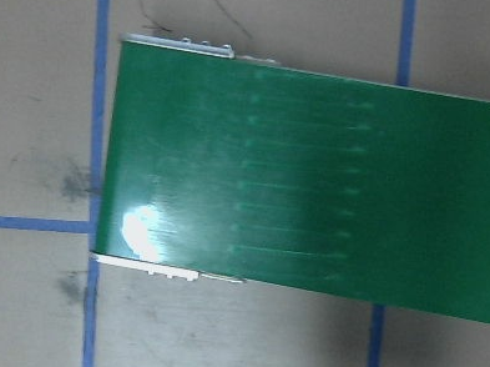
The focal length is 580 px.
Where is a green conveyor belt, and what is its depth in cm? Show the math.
Pixel: (394, 196)
Opposite edges: (356, 298), (392, 86)
Size in the image = sqrt((392 - 356)^2 + (298 - 86)^2) = 215 px
Real size: about 14.7 cm
Distance from the camera = focal length * real size / size in the image = 580 * 14.7 / 215 = 39.7 cm
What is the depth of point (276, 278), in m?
0.406
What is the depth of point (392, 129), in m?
0.393
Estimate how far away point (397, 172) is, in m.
0.396
